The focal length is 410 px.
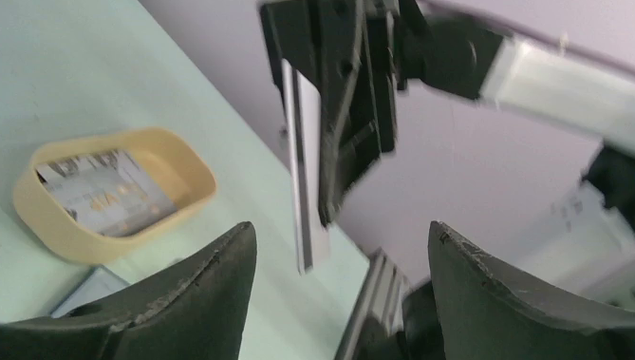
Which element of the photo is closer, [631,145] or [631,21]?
[631,145]

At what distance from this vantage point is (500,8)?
641 mm

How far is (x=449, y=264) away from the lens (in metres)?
0.12

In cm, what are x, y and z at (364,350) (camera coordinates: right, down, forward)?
(6.0, 21.8, 51.8)

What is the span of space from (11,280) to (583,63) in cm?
44.9

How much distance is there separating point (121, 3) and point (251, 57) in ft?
0.74

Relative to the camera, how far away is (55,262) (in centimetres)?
32.4

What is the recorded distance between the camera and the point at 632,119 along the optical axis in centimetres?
31.7

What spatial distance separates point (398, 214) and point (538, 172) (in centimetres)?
26.3

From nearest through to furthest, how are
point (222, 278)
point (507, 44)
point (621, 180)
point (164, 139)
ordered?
point (222, 278) < point (507, 44) < point (621, 180) < point (164, 139)

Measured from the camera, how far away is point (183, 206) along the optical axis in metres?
0.47

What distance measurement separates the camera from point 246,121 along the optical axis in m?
0.81

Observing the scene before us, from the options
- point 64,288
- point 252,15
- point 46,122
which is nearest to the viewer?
point 64,288

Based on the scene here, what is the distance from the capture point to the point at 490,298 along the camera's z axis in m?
0.08

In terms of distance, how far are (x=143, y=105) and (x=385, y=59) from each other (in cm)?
40.5

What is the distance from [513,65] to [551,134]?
457 mm

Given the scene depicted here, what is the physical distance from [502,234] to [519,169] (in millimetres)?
126

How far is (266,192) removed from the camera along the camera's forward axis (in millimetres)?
637

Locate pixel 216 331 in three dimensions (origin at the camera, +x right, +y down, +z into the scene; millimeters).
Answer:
(-25, 38, 104)

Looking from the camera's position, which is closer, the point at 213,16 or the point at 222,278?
the point at 222,278

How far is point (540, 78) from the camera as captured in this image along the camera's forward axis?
0.996ft

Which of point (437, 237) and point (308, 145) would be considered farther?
point (308, 145)

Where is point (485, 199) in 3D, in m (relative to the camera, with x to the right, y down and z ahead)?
(0.310, 0.037, 0.731)
